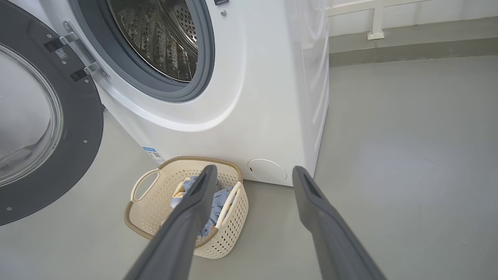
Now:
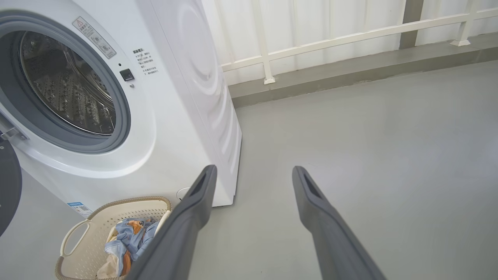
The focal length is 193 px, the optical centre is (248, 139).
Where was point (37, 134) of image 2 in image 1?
[117, 72]
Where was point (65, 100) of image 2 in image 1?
[147, 39]
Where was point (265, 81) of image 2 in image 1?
[370, 36]
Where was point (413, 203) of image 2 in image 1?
out of view
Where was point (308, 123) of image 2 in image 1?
[428, 101]
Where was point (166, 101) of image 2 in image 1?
[268, 39]
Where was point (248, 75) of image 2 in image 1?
[344, 27]
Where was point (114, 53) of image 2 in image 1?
out of view
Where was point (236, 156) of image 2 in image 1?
[321, 129]
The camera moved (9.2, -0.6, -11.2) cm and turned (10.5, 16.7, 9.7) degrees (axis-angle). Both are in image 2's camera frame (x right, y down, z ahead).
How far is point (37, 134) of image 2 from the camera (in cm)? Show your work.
Same point in image 1: (117, 72)
Lens distortion: too large to triangulate
Estimated depth ≈ 45.8 cm
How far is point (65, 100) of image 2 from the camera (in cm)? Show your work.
Same point in image 1: (147, 39)
Lens distortion: too large to triangulate
Estimated depth ≈ 51.6 cm
